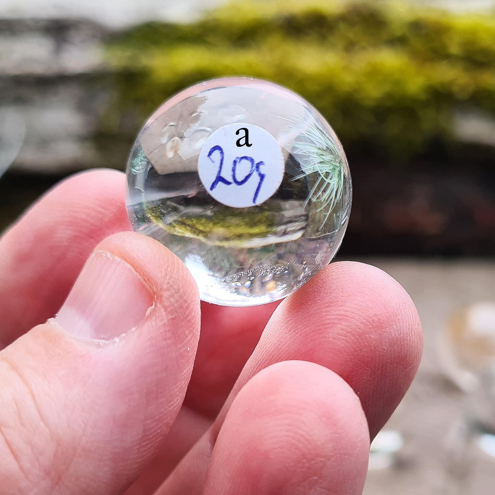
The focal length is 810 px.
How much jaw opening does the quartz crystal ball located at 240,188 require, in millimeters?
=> 25 mm
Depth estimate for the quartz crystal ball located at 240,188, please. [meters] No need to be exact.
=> 0.09 m
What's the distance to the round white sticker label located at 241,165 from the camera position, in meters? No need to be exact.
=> 0.09 m
